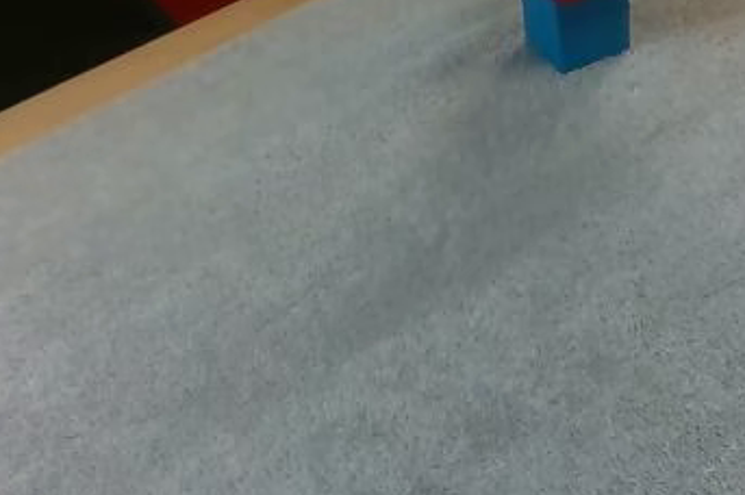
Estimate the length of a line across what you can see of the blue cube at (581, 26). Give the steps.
Actual size ≈ 5.3 cm
Endpoints: (525, 29), (629, 24)
Size in pixels = √((629 - 525)² + (29 - 24)²) = 104 px
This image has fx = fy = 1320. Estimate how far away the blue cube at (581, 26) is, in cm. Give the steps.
Distance from the camera = focal length × actual size / size in pixels = 1320 × 5.3 / 104 = 67.3 cm
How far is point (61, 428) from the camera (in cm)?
52.4
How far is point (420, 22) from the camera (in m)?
0.704
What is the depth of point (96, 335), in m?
0.559
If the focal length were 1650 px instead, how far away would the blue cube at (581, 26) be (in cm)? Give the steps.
Distance from the camera = focal length × actual size / size in pixels = 1650 × 5.3 / 104 = 84.1 cm
